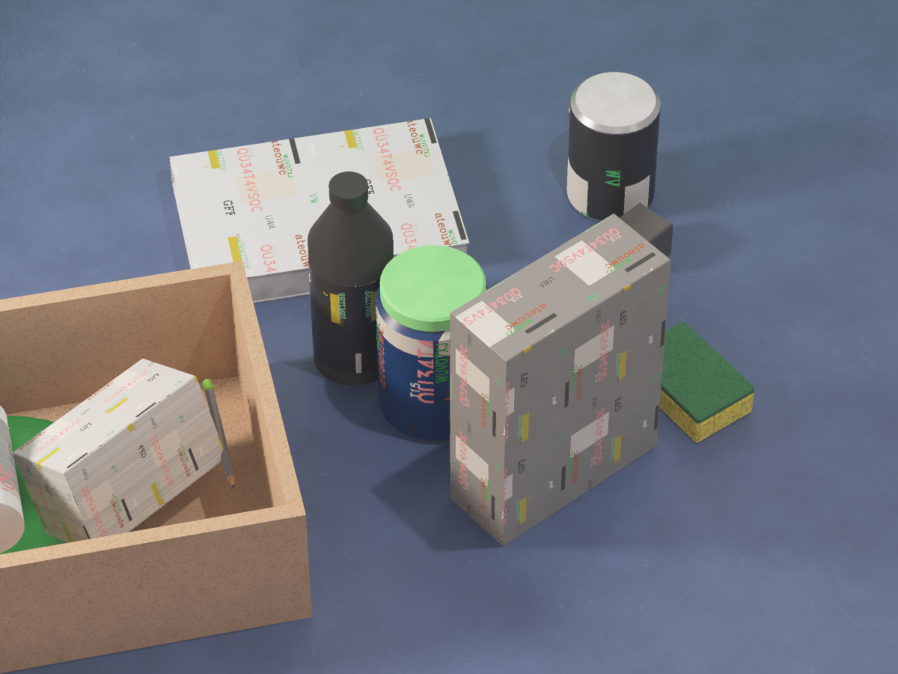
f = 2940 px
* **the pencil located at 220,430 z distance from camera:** 2.24 meters
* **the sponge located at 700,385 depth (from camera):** 2.31 meters
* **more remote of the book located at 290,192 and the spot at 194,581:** the book located at 290,192
